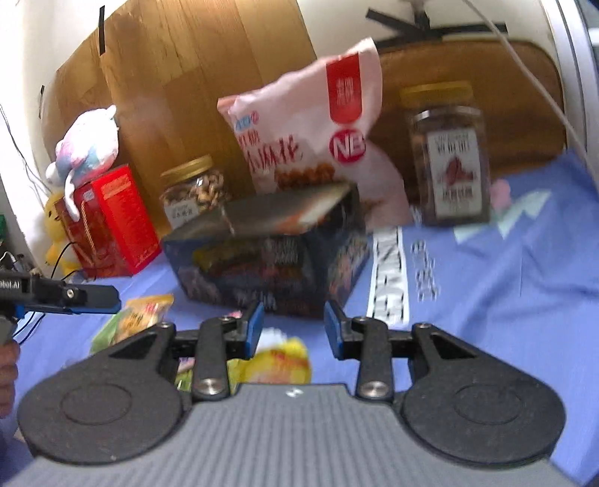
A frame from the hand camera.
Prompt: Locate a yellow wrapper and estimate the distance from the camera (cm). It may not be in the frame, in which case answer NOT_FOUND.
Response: (x=284, y=362), 15.4 centimeters

